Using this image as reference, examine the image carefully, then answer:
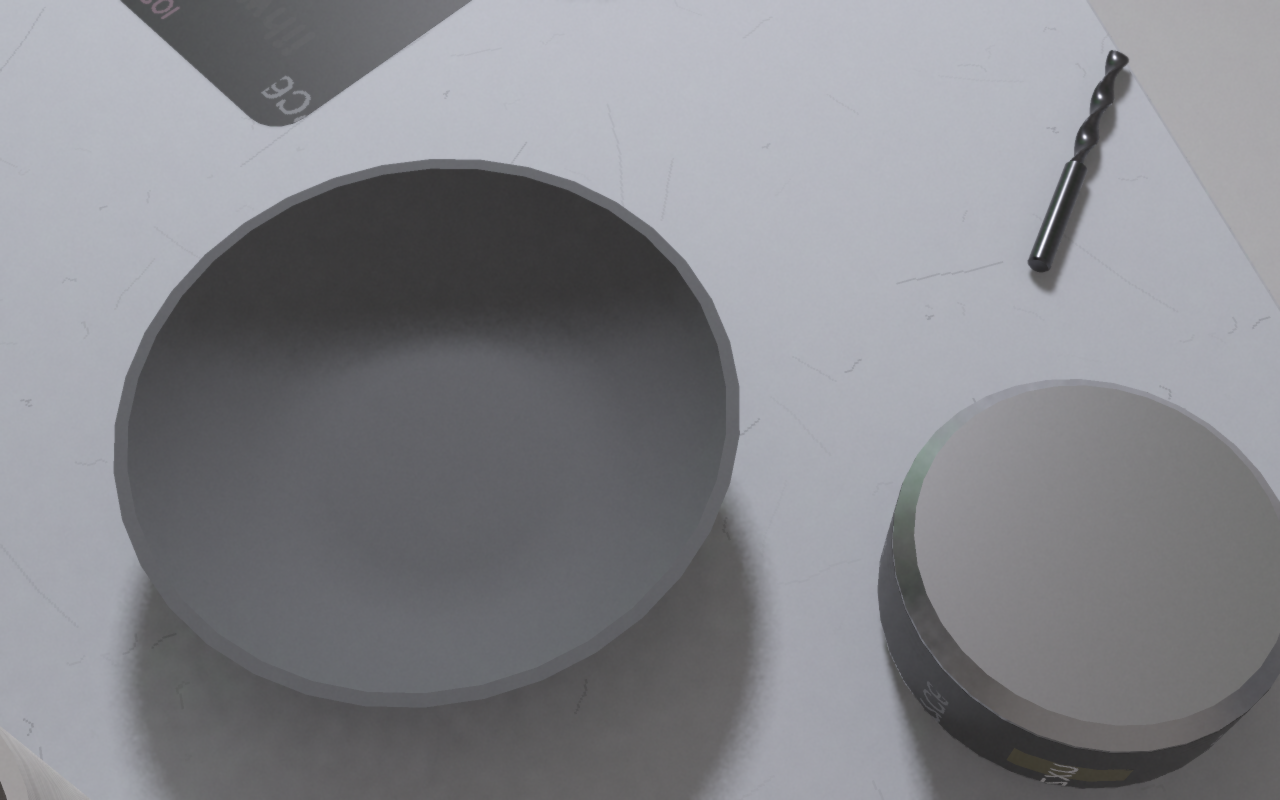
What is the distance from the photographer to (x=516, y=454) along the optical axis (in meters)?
0.365

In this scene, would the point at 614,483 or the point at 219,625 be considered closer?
the point at 219,625

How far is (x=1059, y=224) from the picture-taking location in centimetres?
39.4

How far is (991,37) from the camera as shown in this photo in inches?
17.06

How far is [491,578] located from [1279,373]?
7.86 inches

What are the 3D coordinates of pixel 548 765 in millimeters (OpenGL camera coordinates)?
(-20, -79, -332)

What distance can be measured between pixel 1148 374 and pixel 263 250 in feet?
0.718

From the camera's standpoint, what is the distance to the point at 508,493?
0.360 meters

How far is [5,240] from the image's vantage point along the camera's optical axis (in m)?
0.404

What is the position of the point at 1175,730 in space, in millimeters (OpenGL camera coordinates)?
(105, -65, -299)

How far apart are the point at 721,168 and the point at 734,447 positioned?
10.7cm

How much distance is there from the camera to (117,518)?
363mm

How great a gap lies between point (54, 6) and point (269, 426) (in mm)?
166

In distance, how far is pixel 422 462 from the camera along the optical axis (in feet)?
1.196

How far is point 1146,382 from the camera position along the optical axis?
37.7 cm

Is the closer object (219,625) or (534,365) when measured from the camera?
(219,625)

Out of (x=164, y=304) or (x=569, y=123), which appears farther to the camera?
(x=569, y=123)
